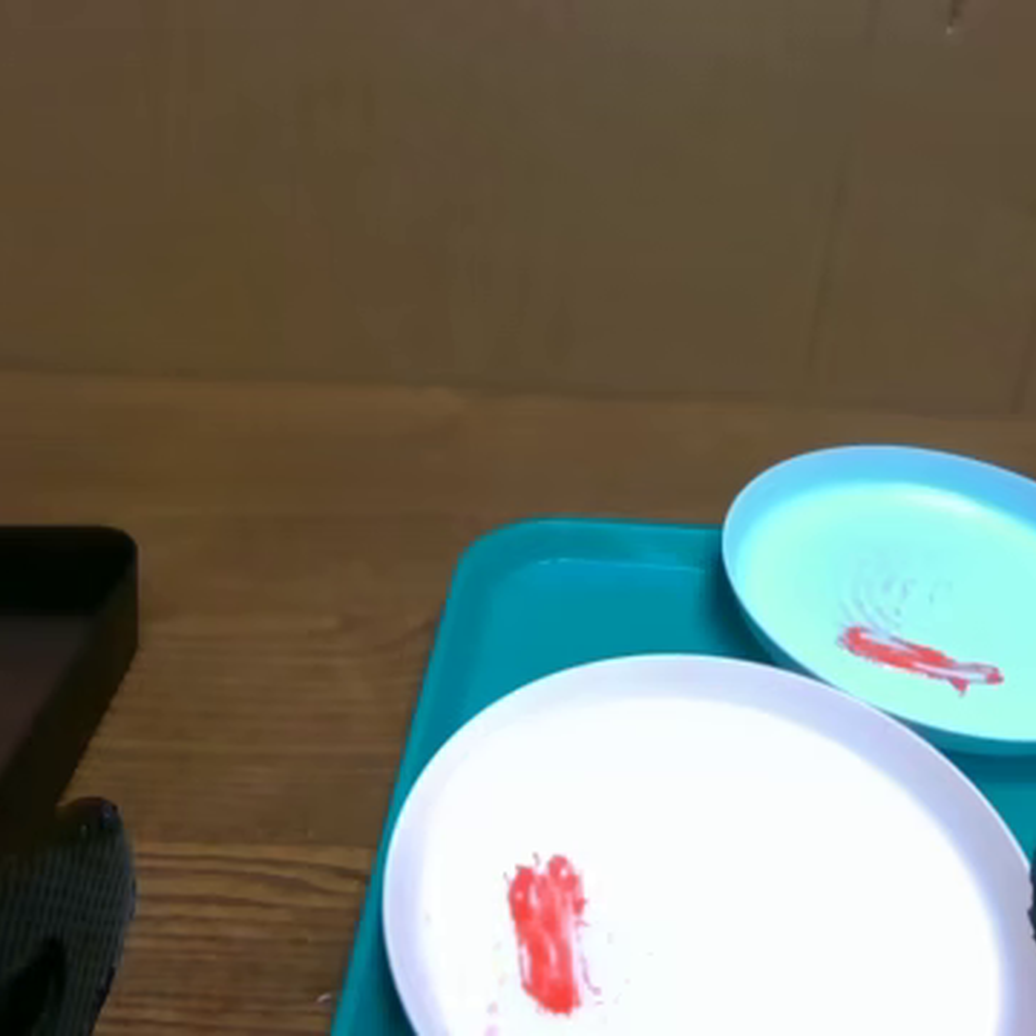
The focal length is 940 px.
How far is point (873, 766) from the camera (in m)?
0.320
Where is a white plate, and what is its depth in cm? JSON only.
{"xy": [798, 861], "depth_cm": 29.1}
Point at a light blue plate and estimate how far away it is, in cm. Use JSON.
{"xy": [939, 585], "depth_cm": 41.8}
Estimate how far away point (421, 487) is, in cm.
50.1
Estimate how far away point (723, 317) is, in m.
0.604
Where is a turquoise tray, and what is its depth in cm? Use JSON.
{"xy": [579, 591], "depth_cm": 41.8}
